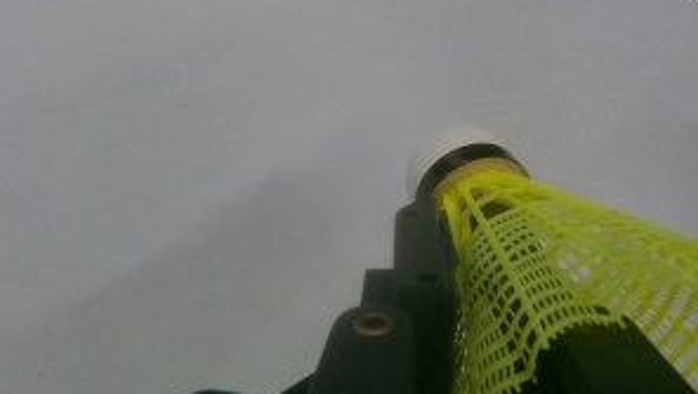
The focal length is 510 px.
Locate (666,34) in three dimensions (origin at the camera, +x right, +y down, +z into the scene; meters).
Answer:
(0.201, -0.104, 0.305)

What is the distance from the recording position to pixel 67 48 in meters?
0.191

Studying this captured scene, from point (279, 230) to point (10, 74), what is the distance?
0.101 metres

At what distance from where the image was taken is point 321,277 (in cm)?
16.7

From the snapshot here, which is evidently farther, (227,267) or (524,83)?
(524,83)

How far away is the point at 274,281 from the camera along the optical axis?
0.533ft

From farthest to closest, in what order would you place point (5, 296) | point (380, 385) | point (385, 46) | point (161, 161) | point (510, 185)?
point (385, 46) > point (161, 161) > point (5, 296) > point (510, 185) > point (380, 385)

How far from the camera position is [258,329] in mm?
154

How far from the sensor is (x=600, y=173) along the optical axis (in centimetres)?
22.4

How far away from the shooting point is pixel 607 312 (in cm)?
7.1

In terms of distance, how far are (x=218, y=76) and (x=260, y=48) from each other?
0.078ft

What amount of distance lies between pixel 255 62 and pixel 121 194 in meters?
0.075

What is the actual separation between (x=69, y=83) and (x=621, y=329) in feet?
0.604

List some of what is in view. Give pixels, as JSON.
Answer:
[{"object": "shuttlecock", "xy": [626, 293]}]

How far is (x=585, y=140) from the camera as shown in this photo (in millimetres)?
234

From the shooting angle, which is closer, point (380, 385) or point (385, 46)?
point (380, 385)

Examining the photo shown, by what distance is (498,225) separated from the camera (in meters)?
0.091

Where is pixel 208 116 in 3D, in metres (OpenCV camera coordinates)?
(-0.049, -0.028, 0.190)
